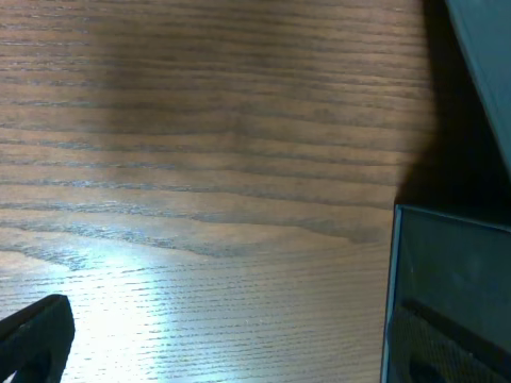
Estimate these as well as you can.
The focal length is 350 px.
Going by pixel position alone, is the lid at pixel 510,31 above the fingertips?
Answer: Yes.
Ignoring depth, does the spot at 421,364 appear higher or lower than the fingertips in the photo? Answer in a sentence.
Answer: The spot at 421,364 is lower in the photo.
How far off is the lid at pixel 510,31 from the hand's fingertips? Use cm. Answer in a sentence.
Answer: Right now, the lid at pixel 510,31 is 19.4 centimetres from the gripper tips.
